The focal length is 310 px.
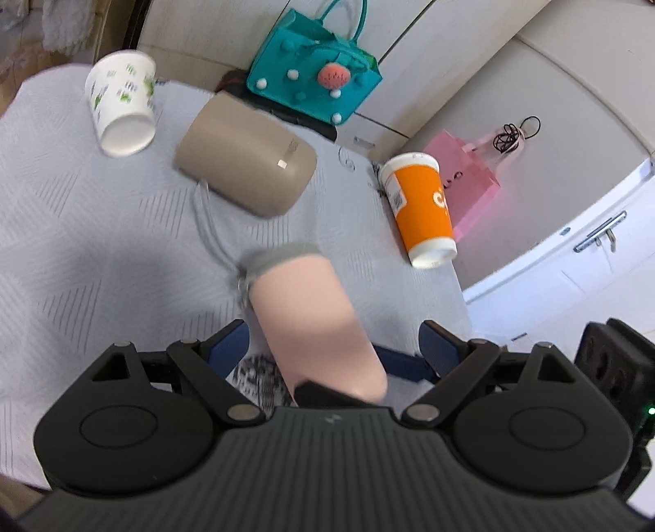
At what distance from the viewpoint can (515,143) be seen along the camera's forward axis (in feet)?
2.459

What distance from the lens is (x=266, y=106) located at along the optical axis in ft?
2.225

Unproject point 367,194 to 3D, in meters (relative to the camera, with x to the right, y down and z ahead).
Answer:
(0.046, -0.079, 0.396)

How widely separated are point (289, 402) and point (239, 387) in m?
0.039

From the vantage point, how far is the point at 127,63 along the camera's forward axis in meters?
0.180

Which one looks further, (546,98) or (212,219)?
(546,98)

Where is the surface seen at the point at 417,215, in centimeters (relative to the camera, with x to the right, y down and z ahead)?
(10.3, -4.6, 35.7)

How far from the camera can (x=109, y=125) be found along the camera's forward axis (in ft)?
0.567

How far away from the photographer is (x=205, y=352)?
10.1 cm

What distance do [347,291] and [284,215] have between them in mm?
93

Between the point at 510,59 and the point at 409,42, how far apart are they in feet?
1.352

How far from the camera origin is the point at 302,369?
0.164 metres

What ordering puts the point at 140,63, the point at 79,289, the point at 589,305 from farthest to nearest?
1. the point at 589,305
2. the point at 140,63
3. the point at 79,289

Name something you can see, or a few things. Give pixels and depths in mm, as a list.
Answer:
- desk [82,229]: 164 mm

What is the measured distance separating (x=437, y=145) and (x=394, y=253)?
73.1 centimetres

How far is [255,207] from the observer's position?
9.82 inches

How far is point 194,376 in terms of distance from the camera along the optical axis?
0.239 ft

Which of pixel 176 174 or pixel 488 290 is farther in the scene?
pixel 488 290
